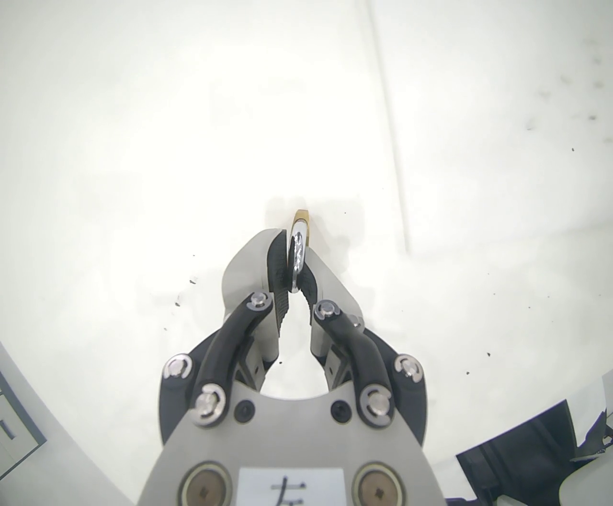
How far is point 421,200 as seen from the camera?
0.512 ft

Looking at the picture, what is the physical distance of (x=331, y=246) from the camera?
16.7cm

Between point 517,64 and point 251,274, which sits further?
point 517,64

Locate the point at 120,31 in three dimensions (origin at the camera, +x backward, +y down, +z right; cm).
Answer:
(-14.4, -15.6, -12.5)

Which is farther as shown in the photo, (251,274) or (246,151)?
(246,151)

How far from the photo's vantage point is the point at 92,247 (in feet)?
0.583

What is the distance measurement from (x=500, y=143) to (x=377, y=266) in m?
0.117

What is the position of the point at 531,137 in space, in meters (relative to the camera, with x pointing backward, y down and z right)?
(-0.143, -0.079, 0.159)

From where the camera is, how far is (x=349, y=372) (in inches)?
2.85

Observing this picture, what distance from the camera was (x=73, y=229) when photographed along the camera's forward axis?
17.6 centimetres

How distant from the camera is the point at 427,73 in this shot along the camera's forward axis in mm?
140

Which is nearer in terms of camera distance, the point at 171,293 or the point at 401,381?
the point at 401,381

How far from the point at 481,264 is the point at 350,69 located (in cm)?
16.3

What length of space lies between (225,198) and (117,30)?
14.2 centimetres

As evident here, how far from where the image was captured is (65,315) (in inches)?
7.62

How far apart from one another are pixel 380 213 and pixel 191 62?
16.5 cm

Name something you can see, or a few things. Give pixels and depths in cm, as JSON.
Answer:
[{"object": "lock", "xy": [302, 225], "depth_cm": 10.6}]

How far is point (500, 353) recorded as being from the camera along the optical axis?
0.177 metres
